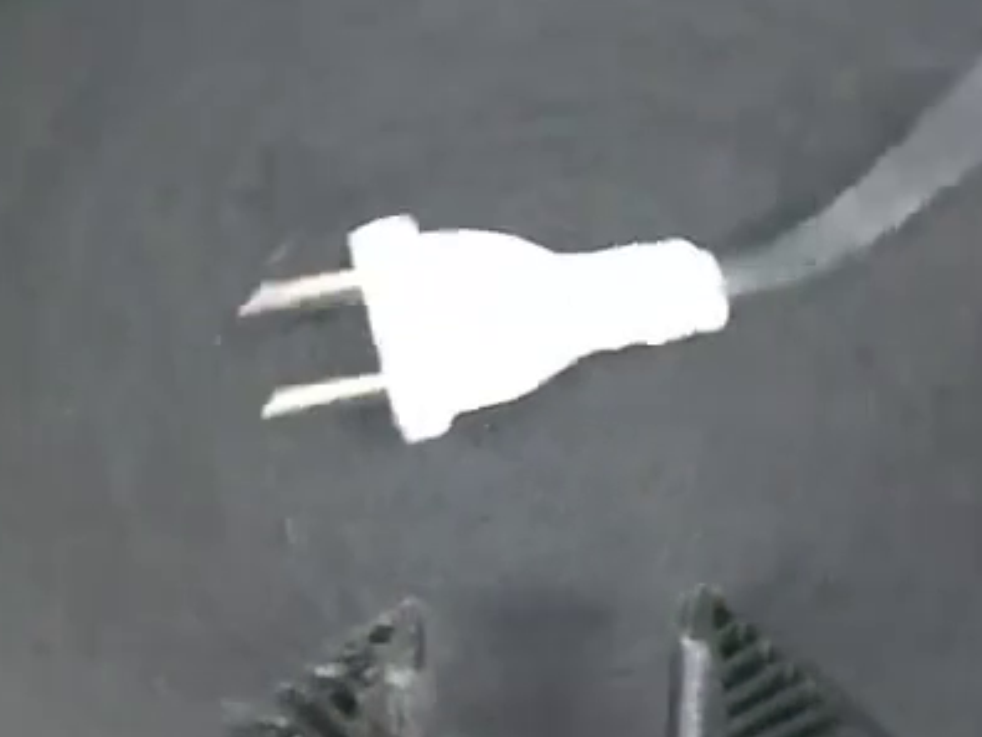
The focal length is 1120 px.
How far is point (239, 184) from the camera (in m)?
0.132
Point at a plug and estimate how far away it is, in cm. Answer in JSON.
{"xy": [479, 316], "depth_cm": 13.8}
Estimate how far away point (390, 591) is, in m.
0.157
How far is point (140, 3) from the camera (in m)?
0.123
